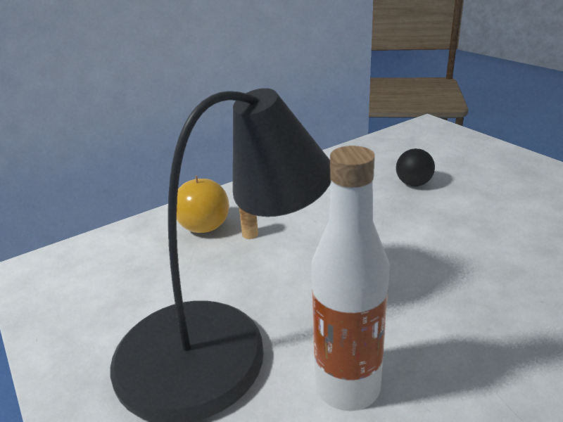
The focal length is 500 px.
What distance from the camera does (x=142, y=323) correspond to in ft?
1.695

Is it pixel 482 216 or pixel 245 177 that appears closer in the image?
pixel 245 177

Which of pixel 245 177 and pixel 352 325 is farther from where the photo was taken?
pixel 245 177

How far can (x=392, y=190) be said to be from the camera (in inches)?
29.76

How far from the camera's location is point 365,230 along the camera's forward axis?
35.7cm

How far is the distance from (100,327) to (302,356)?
0.729 feet

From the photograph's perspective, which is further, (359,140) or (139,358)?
(359,140)

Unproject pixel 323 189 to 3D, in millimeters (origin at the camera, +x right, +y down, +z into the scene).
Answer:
(38, -20, 458)

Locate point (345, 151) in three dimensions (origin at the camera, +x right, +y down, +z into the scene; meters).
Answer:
(0.044, -0.041, 0.345)

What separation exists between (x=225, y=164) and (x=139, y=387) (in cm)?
61.5

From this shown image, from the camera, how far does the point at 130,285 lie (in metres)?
0.598

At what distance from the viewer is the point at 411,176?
732 mm

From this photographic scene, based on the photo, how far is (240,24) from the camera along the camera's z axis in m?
0.902

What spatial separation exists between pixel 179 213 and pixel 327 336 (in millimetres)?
319

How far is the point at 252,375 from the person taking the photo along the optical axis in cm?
45.8

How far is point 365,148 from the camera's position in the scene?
34.7cm

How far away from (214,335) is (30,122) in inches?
19.67
